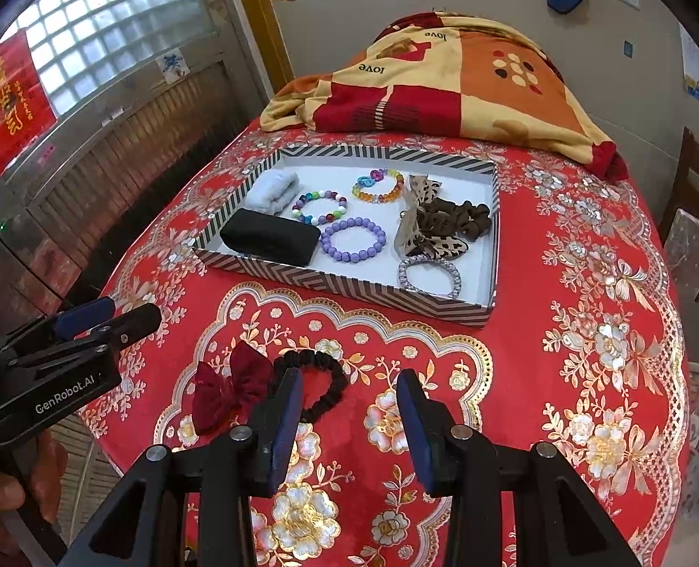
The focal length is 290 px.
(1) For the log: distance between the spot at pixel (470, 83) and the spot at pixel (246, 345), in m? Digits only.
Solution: 0.57
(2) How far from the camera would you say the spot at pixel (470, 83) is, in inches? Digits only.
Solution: 17
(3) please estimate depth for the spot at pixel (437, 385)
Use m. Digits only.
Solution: 0.22
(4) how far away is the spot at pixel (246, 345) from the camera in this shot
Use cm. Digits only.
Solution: 22
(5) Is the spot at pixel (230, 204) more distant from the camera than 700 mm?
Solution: no
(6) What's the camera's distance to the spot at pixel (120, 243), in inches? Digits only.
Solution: 19
